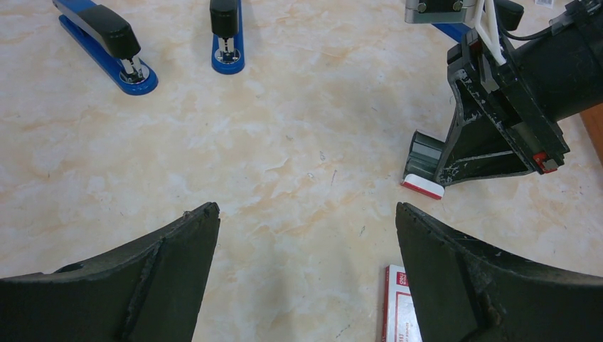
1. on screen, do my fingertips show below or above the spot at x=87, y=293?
above
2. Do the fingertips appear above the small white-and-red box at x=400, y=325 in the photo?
yes
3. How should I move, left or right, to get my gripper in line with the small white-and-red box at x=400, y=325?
right
